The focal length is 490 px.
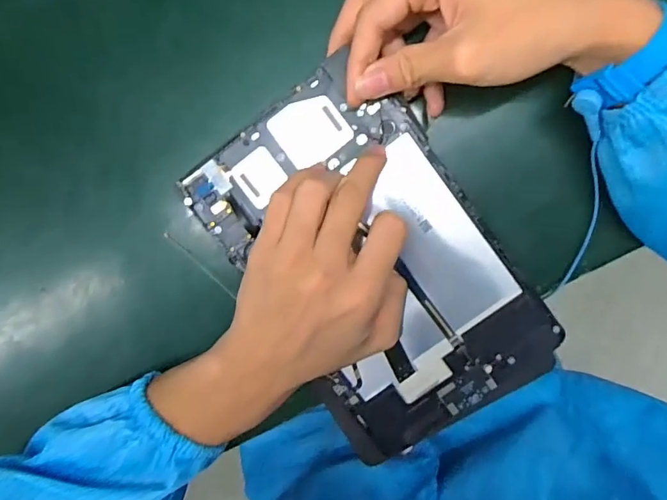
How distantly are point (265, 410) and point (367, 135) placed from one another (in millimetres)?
186

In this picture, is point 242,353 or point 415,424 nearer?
point 242,353

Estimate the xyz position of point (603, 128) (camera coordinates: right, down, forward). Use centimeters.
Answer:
(16.5, -7.4, 30.0)

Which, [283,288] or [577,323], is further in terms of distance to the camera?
[577,323]

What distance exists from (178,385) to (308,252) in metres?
0.123

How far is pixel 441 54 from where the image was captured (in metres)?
0.268

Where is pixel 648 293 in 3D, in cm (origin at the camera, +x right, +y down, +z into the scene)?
(68.9, 9.6, 107.7)

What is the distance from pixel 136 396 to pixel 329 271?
15.7cm

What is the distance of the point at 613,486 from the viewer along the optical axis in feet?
0.899

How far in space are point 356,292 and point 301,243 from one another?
4.0cm

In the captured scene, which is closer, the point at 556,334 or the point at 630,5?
the point at 630,5

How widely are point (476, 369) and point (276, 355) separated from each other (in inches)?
5.50

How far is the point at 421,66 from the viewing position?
0.279m

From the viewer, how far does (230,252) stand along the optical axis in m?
0.330

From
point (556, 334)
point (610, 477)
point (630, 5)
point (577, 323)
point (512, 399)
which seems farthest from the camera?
point (577, 323)

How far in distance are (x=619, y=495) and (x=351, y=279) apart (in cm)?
18.8

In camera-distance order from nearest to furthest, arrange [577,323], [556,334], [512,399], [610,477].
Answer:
[610,477]
[556,334]
[512,399]
[577,323]

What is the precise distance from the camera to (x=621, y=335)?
1.110 meters

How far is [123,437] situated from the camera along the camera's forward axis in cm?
30.0

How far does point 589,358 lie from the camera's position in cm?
114.5

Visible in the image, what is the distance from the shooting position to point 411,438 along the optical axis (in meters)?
0.348

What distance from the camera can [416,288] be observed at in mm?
331

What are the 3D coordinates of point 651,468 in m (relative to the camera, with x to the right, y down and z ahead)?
(0.173, 0.119, 0.269)
